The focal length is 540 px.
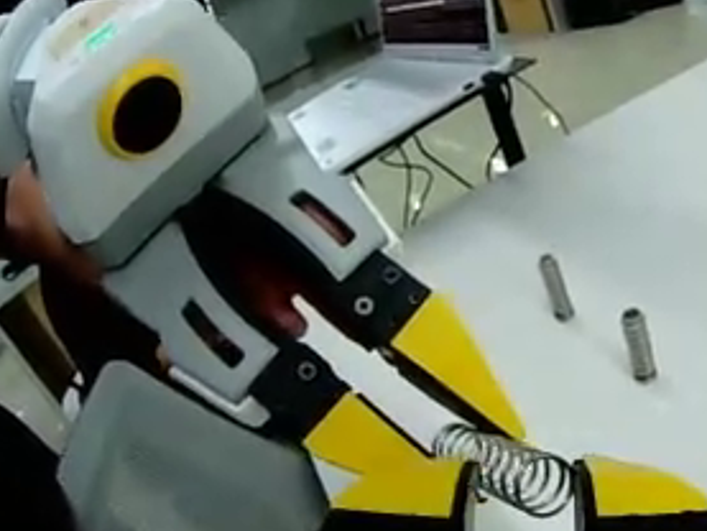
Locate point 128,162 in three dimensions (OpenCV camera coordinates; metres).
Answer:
(-0.065, -0.027, 0.142)

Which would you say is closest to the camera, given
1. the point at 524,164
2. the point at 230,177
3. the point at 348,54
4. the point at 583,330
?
the point at 230,177

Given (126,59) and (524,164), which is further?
(524,164)

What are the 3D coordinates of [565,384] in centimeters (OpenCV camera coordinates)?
(14.2, 8.4, 34.6)

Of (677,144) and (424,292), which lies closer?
(424,292)

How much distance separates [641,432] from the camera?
11.09 inches

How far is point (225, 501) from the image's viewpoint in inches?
13.08

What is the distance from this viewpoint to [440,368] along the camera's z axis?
146 millimetres

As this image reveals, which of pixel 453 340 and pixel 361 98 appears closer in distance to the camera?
pixel 453 340

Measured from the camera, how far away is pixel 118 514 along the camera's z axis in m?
0.264

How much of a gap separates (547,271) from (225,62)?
298mm

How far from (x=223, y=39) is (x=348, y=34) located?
6258 millimetres

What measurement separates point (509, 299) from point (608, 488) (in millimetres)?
379

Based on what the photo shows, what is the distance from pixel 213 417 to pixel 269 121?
27.0 cm

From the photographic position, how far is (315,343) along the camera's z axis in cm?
54.4

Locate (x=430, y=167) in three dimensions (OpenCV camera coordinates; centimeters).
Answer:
(42.4, -55.3, 298.9)

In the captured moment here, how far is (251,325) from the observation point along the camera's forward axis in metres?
0.161

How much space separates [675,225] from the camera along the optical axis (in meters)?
0.419

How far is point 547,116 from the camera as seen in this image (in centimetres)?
292.5

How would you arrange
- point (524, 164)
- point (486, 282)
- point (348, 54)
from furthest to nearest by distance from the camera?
point (348, 54) → point (524, 164) → point (486, 282)

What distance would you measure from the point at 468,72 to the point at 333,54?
19.029 ft

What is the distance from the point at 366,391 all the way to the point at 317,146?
29.8 cm

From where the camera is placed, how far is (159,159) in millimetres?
150
